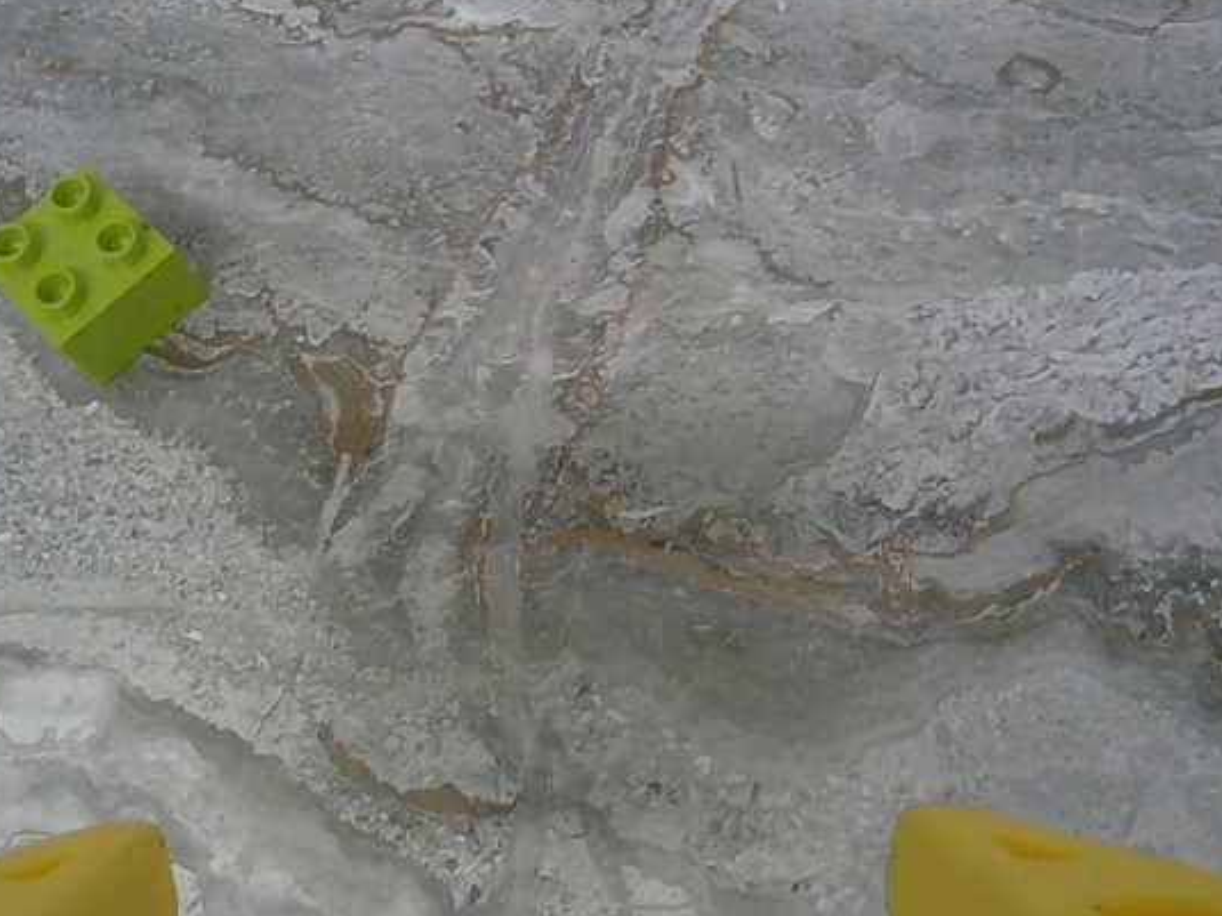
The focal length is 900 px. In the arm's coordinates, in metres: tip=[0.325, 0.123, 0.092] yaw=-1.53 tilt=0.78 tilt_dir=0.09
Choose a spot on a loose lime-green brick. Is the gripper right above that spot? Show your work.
Loose lime-green brick: at (90, 272)
Where the gripper would land: (551, 845)
Error right in the picture ≈ -0.091 m
Error up in the picture ≈ 0.113 m
Picture right, in the arm's axes = (cos(yaw), sin(yaw)) = (cos(-1.53), sin(-1.53)) = (0.041, -0.999)
Picture up, in the arm's axes = (-sin(yaw), cos(yaw)) = (0.999, 0.041)
Move = error right · picture right + error up · picture up = -0.091 · (0.041, -0.999) + 0.113 · (0.999, 0.041) = (0.109, 0.096) m
Goal = tip + move = (0.325, 0.123) + (0.109, 0.096) = (0.434, 0.219) m
Distance to move = √(0.109² + 0.096²) = 0.145 m
Lined up (within 0.02 m)? 0.145 ≥ 0.02, so no
